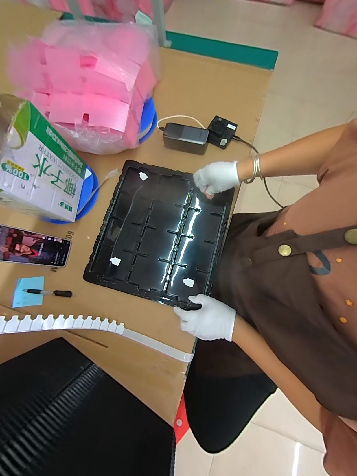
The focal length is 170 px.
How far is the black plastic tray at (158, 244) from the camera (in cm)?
48.1
